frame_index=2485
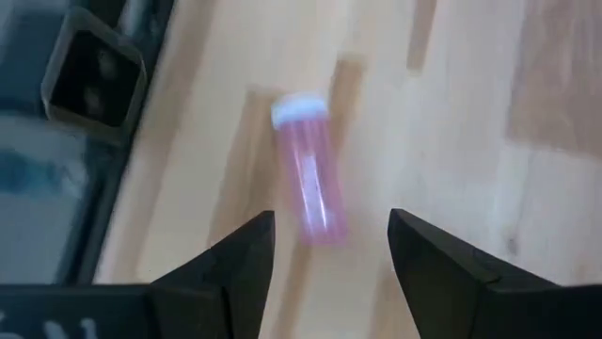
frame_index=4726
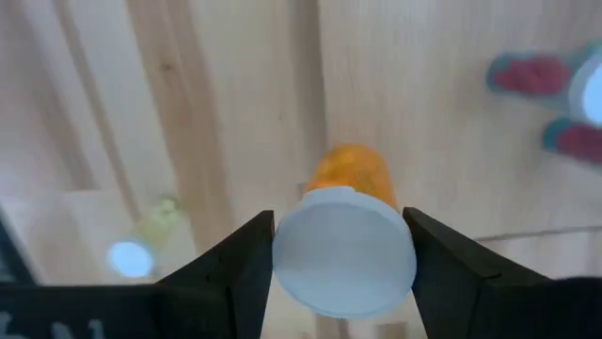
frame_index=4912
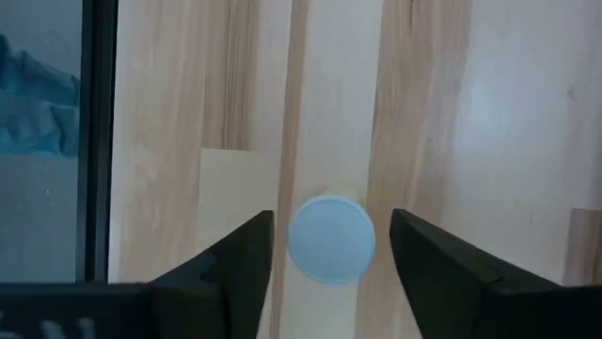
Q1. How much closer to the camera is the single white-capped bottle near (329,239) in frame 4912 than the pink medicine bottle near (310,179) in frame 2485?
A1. 5.7 cm

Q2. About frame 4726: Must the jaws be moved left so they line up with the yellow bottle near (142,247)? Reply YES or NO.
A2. YES

